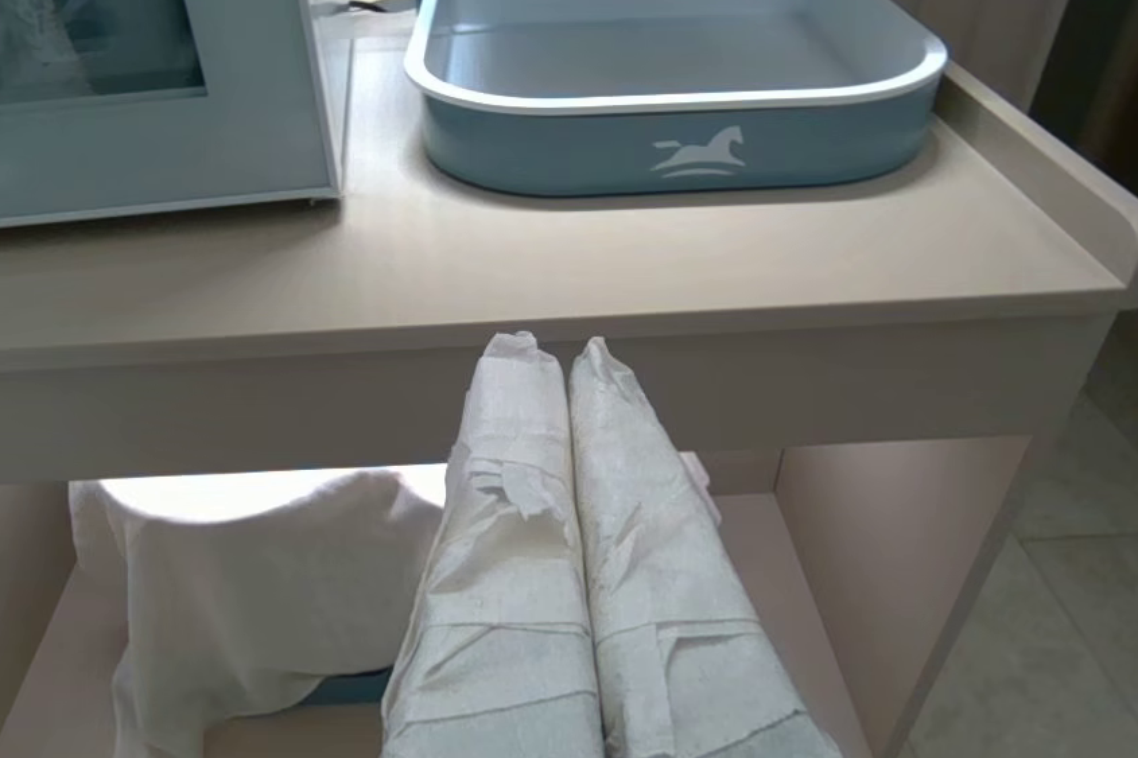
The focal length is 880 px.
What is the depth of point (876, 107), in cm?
50.4
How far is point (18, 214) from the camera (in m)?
0.51
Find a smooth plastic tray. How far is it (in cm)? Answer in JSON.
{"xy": [690, 72], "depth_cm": 68.5}
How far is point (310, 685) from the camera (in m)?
0.81
